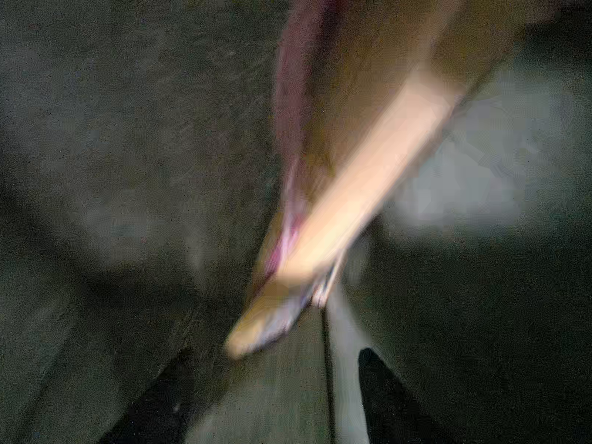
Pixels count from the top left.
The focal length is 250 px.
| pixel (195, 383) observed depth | 137 millimeters |
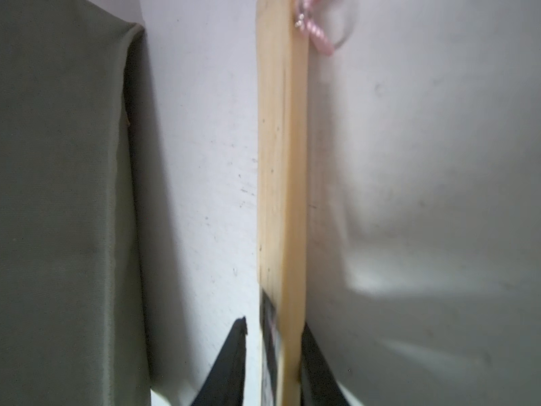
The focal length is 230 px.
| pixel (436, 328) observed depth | 64 millimeters |
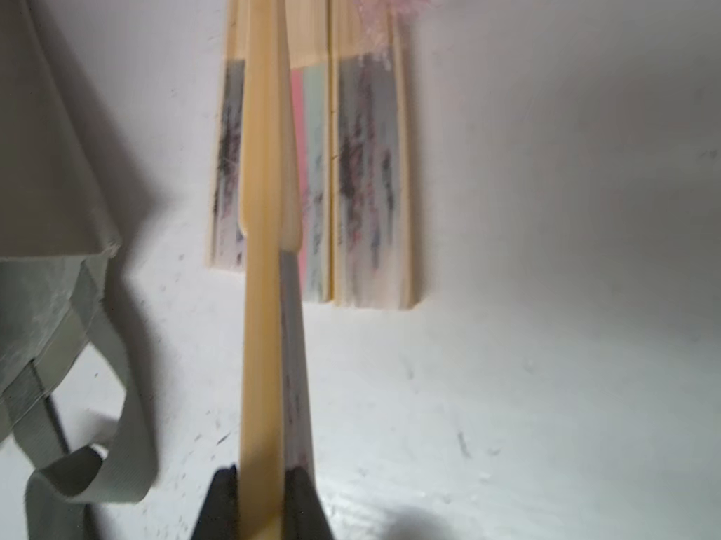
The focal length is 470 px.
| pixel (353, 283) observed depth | 211 millimeters |
